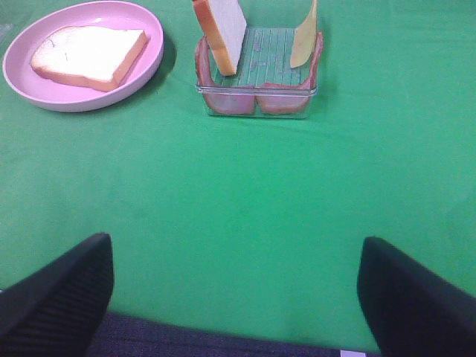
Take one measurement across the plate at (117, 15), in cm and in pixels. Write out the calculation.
True size ≈ 20.0 cm
Opposite edges: (6, 78), (162, 36)
Apparent size = sqrt((162 - 6)^2 + (78 - 36)^2) = 162 px
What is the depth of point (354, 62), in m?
0.476
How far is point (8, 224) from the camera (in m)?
0.378
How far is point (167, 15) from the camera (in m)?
0.565
